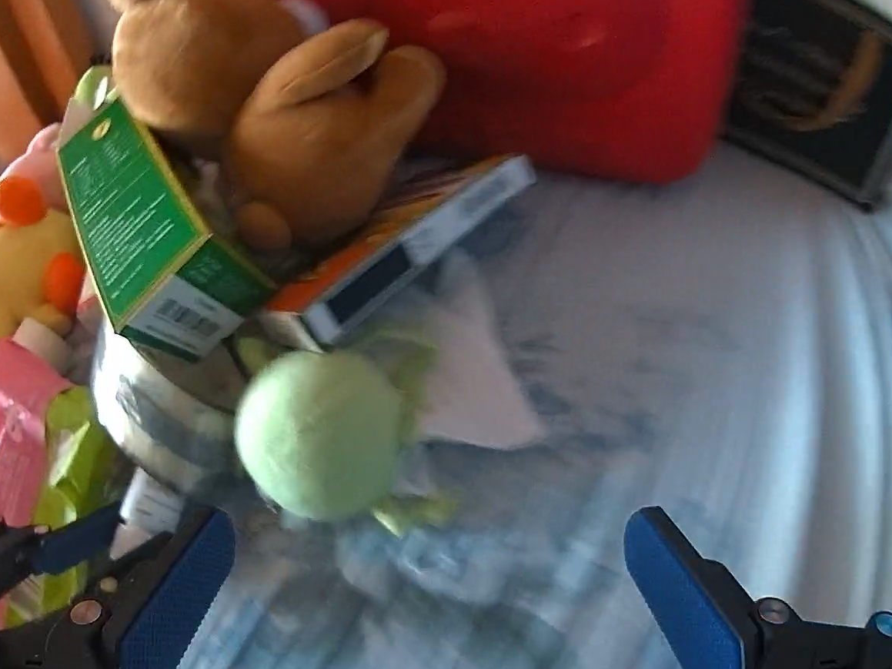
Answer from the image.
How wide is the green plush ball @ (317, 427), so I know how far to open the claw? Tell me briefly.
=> About 0.061 m.
